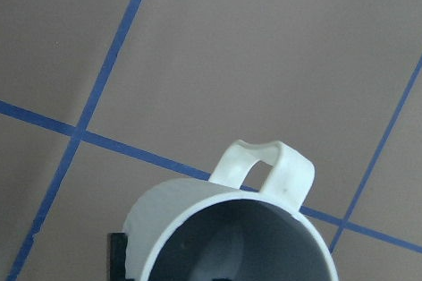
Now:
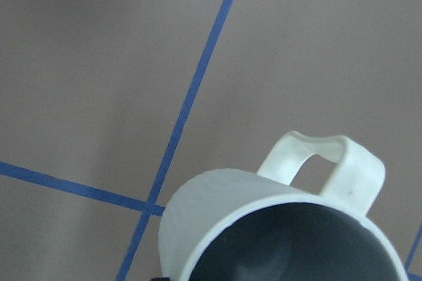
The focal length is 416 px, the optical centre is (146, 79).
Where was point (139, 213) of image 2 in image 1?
[67, 138]
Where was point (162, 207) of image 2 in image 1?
[92, 134]
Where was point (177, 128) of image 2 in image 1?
[110, 52]
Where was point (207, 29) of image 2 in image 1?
out of view
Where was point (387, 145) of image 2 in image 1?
[333, 90]
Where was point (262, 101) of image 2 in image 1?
[203, 32]
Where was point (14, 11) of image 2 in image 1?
out of view
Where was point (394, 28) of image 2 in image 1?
out of view
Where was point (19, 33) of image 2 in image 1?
out of view
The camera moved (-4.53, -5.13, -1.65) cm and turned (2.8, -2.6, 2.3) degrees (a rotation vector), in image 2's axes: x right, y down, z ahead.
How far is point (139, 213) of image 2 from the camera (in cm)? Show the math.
Match in image 1: (67, 138)
Lens distortion: small
Corrected for the turn = (67, 138) rotated by (-2.8, 2.6, -2.3) degrees = (89, 161)
Disparity in y = 161 - 213 = -52 px
Pixels from centre = 161 - 79 = 82 px
Depth = (focal length * move down - pixels from centre * move ahead) / disparity = (416 * (-5.13) - 82 * (-1.65)) / (-52) = (-2134.08 - (-135.3)) / (-52) = -1998.78 / (-52) = 38.4 cm
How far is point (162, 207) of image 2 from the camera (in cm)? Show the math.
Match in image 1: (92, 134)
Lens distortion: small
Corrected for the turn = (92, 134) rotated by (-2.8, 2.6, -2.3) degrees = (113, 156)
Disparity in y = 156 - 207 = -51 px
Pixels from centre = 156 - 79 = 77 px
Depth = (focal length * move down - pixels from centre * move ahead) / disparity = (416 * (-5.13) - 77 * (-1.65)) / (-51) = (-2134.08 - (-127.05)) / (-51) = -2007.03 / (-51) = 39.4 cm
